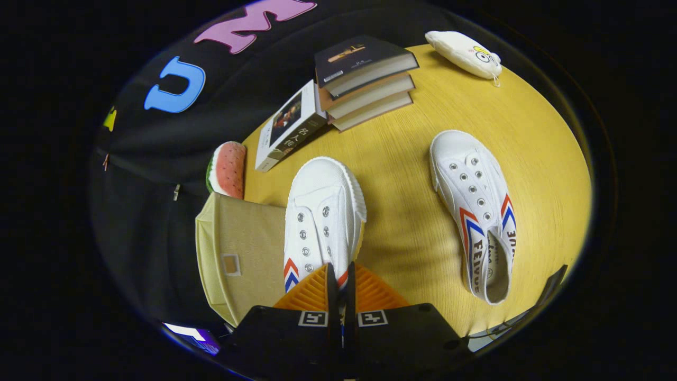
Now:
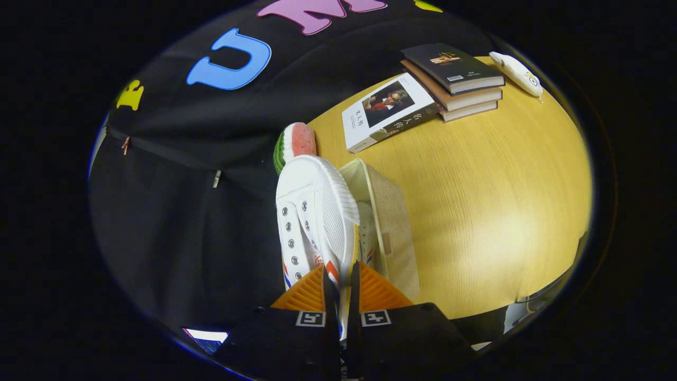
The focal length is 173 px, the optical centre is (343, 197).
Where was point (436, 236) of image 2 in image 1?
hidden
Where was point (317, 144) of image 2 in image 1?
[245, 162]
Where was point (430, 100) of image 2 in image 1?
[313, 111]
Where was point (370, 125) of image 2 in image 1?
[270, 144]
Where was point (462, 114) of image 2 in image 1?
[361, 119]
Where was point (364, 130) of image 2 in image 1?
[266, 150]
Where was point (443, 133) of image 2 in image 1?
[335, 146]
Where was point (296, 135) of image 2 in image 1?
[221, 156]
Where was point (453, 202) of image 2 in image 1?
hidden
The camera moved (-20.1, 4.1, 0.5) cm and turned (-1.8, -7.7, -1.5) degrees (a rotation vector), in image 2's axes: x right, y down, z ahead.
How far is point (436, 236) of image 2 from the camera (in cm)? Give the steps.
In image 1: hidden, so can't triangulate
Depth by eye ≈ 30.8 cm
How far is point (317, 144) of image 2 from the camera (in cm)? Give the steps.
In image 1: (245, 162)
Lens distortion: too large to triangulate
Depth by eye ≈ 62.8 cm
